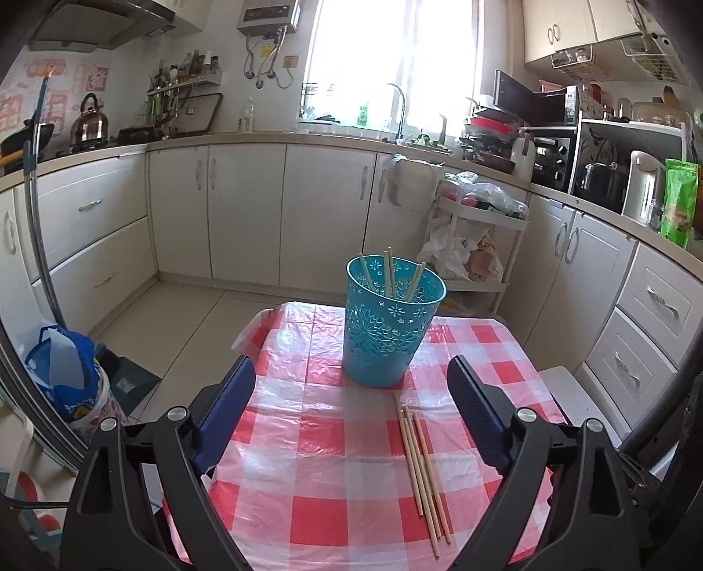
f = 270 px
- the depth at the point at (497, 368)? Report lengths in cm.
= 42.2
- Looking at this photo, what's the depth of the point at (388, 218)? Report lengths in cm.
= 110.8
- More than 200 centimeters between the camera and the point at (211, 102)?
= No.
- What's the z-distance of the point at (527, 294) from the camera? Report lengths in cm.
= 101.8
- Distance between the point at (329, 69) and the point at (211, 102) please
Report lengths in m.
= 0.751
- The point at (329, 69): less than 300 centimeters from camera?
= Yes.
